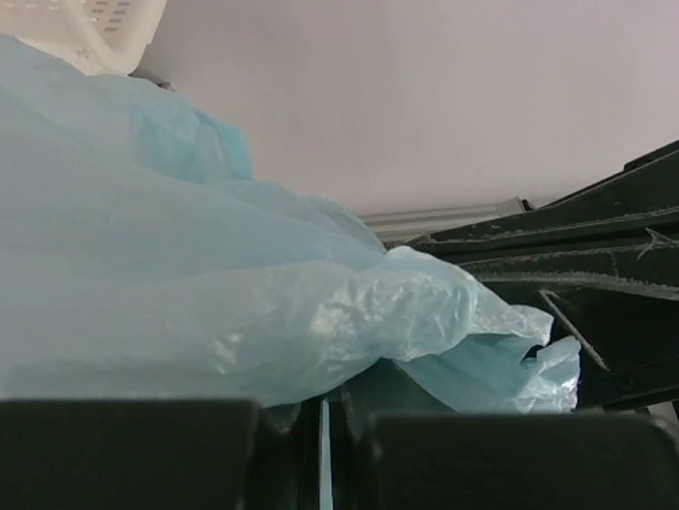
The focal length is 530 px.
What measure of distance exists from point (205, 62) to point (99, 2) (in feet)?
0.80

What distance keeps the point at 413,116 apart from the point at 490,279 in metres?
0.54

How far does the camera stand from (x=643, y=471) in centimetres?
3.2

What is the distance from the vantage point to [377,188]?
2.406 ft

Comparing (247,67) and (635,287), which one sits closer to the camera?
(635,287)

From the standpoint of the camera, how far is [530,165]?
2.269 ft

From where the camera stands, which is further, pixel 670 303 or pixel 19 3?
pixel 19 3

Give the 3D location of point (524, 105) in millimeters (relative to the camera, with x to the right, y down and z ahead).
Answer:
(217, -176, 612)

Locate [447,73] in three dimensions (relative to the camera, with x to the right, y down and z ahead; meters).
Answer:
(0.120, -0.202, 0.578)

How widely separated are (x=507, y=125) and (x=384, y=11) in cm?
21.5

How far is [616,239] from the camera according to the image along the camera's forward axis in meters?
0.13

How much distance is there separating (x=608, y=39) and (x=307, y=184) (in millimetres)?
397

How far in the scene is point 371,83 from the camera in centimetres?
59.1

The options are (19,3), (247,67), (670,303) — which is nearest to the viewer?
(670,303)

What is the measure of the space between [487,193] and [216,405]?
742mm

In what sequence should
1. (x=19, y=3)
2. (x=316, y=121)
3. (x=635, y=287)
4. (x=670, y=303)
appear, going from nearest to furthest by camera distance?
1. (x=635, y=287)
2. (x=670, y=303)
3. (x=19, y=3)
4. (x=316, y=121)

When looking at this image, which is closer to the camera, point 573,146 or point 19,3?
point 19,3

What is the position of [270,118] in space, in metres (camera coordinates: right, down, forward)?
(-0.085, -0.167, 0.637)

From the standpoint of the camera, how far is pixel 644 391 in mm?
154

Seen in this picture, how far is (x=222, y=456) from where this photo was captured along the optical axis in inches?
1.26

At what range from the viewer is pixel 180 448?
0.03 m

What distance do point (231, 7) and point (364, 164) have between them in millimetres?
260

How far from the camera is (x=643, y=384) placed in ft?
0.51
